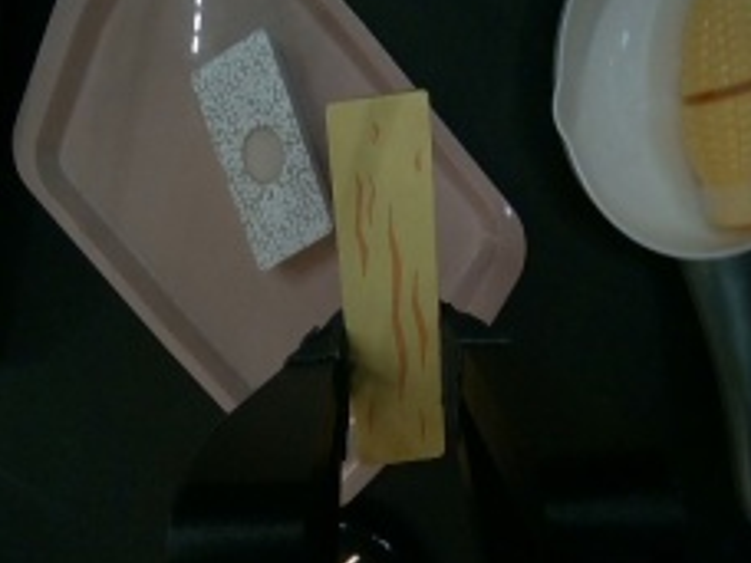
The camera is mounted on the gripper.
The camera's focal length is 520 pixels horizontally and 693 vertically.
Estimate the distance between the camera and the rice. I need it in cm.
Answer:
The depth is 22 cm.
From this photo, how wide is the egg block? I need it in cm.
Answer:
Around 2 cm, I'd say.
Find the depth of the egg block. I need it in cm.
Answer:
Depth: 12 cm.
